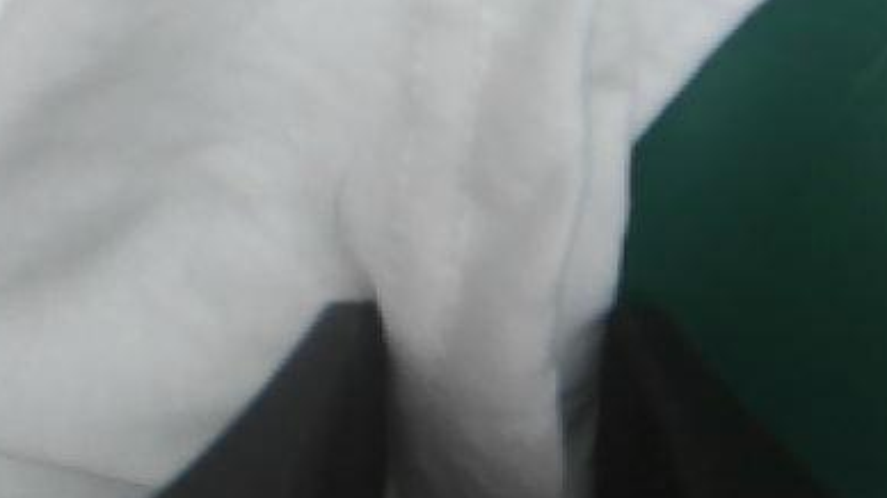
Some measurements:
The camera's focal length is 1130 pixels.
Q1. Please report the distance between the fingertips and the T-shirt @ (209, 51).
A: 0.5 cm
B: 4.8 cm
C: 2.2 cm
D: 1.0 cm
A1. B

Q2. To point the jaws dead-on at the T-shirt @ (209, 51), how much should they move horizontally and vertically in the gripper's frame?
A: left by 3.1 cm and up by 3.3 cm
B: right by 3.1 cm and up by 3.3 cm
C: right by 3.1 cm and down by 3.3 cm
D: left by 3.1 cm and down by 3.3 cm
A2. A

